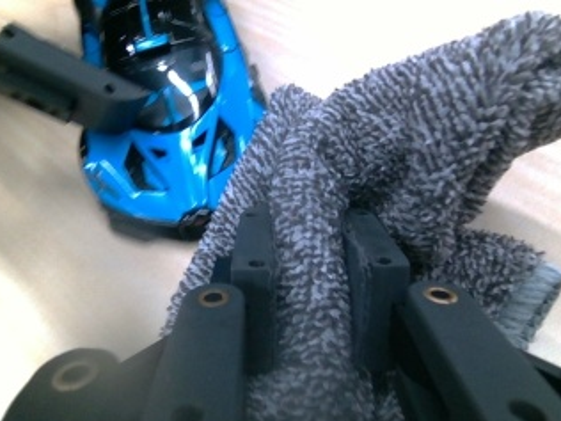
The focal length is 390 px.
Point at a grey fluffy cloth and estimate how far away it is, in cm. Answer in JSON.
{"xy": [402, 148], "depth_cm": 7.8}
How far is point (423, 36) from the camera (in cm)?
16.8
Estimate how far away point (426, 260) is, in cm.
8.3
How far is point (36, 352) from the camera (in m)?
0.12
